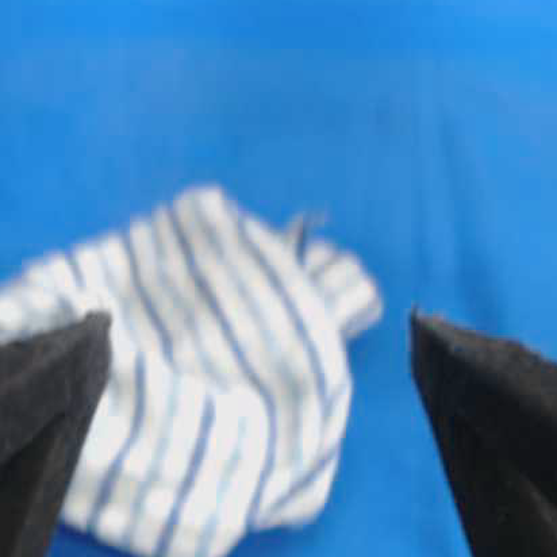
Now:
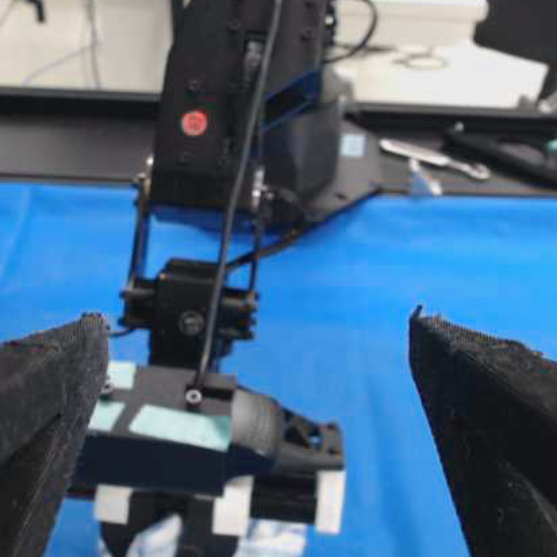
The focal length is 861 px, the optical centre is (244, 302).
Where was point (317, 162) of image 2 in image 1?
out of view
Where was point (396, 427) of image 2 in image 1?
[481, 182]
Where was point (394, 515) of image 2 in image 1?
[474, 294]
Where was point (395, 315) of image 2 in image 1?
[484, 35]
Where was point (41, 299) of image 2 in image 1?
[35, 7]
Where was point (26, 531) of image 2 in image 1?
on the gripper
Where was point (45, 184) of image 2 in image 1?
out of view
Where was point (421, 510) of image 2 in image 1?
[508, 288]
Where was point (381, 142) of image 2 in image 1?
out of view
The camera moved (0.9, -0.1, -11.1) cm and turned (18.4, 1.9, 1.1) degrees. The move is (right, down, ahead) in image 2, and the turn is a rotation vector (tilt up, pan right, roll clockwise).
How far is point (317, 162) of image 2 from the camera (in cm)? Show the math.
Match in image 1: out of view, so can't triangulate
Estimated depth ≈ 74.2 cm
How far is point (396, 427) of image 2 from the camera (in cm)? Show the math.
Match in image 1: (481, 182)
Lens distortion: small
Corrected for the turn = (481, 182) rotated by (-18.4, -1.9, -1.1) degrees = (452, 457)
Disparity in x = 452 - 396 = 56 px
Pixels from centre = 452 - 244 = 208 px
Depth = (focal length * move right - pixels from centre * move ahead) / disparity = (861 * 0.9 - 208 * (-11.1)) / 56 = (774.9 - (-2308.8)) / 56 = 3083.7 / 56 = 55.1 cm
